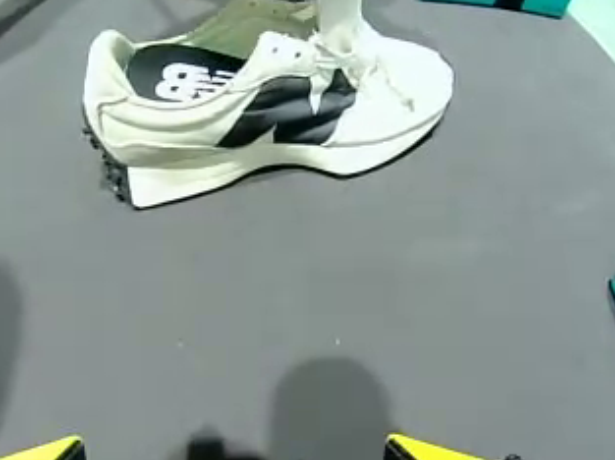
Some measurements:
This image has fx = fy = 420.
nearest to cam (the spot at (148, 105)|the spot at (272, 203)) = the spot at (148, 105)
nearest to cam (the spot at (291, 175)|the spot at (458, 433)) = the spot at (458, 433)
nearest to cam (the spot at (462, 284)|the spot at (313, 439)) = the spot at (313, 439)
